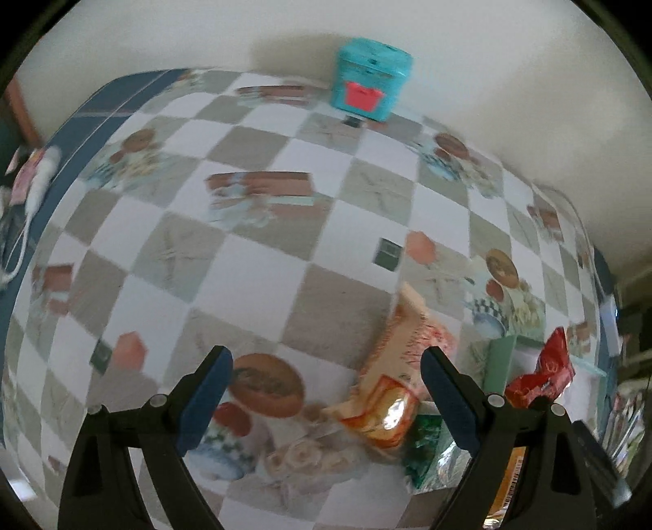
1. I'm trying to figure out how much farther back pixel [315, 152] is than pixel [195, 319]. Any idea?
(A) 6.6cm
(B) 3.6cm
A
2. Give the 3D distance separating pixel [365, 226] and pixel [355, 135].
(A) 24.6cm
(B) 50.1cm
(C) 12.0cm
C
3. Let me know the depth of pixel [355, 135].
(A) 23.8cm
(B) 12.8cm
A
4. How far from pixel [354, 184] is pixel [360, 250]?
(A) 9.5cm
(B) 6.7cm
B
5. How far back from the lens is pixel [527, 383]?
(A) 45.0cm
(B) 14.1cm
(C) 25.2cm
B
